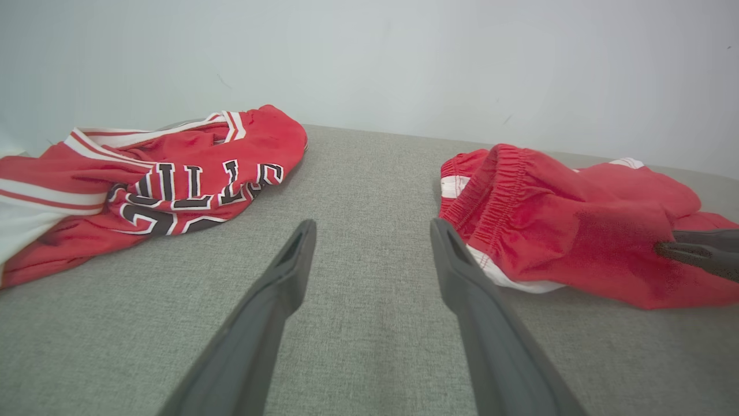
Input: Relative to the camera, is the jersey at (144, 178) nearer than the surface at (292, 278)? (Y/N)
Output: N.
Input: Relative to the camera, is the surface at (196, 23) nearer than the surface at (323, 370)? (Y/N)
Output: N.
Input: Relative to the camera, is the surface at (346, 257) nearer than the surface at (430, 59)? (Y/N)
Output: Y.
